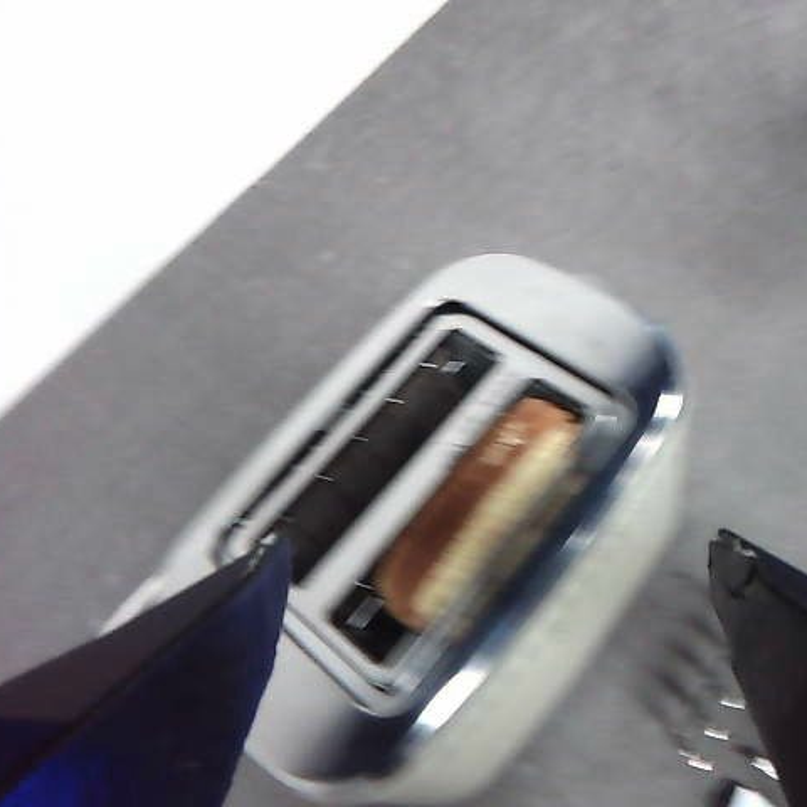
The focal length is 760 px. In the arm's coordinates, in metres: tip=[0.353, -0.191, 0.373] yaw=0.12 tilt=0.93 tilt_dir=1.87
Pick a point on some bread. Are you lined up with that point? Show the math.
Bread: at (481, 513)
Where the gripper would land, going straight down: (651, 777)
Gap right in the picture: about -0.038 m
Gap up in the picture: about 0.068 m
Picture right, in the arm's axes = (cos(yaw), sin(yaw)) = (cos(0.12), sin(0.12)) = (0.993, 0.120)
Picture up, in the arm's axes = (-sin(yaw), cos(yaw)) = (-0.120, 0.993)
Move = gap right * picture right + gap up * picture up = -0.038 * (0.993, 0.120) + 0.068 * (-0.120, 0.993) = (-0.046, 0.063) m
Target = tip + move = (0.353, -0.191) + (-0.046, 0.063) = (0.307, -0.128) m
Length of the move = sqrt((-0.046)^2 + 0.063^2) = 0.078 m
Lined up (within 0.02 m)? 0.078 >= 0.02, so no
